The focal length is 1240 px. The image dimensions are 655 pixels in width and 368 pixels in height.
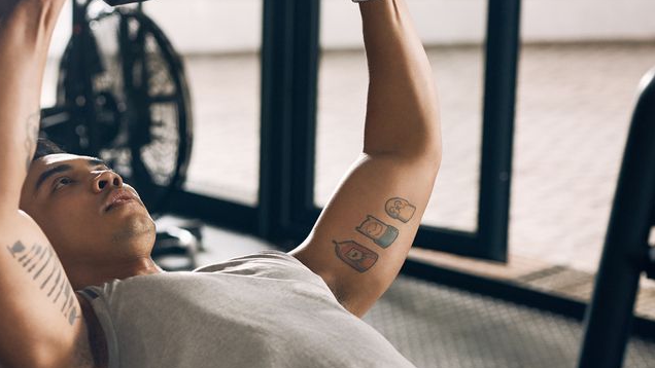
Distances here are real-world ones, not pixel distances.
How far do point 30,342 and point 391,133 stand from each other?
0.51 meters

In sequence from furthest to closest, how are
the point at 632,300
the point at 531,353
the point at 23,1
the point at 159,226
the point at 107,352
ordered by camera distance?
the point at 159,226 > the point at 531,353 > the point at 632,300 > the point at 107,352 > the point at 23,1

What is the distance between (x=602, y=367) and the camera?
2.37 metres

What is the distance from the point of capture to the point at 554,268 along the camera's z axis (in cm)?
333

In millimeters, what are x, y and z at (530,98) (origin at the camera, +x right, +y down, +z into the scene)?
(951, -404, 5913)

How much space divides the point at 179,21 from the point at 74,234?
553 centimetres

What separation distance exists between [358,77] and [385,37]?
3442mm

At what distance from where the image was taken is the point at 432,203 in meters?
3.68

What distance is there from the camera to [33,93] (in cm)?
100

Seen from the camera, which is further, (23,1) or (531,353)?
(531,353)

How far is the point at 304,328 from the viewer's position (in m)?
1.18

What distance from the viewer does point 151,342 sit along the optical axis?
117cm

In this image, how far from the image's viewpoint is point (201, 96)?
237 inches

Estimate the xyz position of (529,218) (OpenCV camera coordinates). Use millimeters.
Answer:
(627, 107, 3919)

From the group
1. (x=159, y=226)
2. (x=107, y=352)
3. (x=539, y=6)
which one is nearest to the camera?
(x=107, y=352)

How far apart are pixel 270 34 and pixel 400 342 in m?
1.07

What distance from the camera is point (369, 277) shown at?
1389 mm

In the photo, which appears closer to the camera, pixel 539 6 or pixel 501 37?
pixel 501 37

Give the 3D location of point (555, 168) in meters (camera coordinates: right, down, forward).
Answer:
(0.83, -0.06, 4.61)

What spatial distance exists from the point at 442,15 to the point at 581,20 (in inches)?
167

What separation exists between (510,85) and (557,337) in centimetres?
64

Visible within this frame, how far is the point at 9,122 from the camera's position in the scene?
39.0 inches

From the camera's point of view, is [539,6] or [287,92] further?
[539,6]
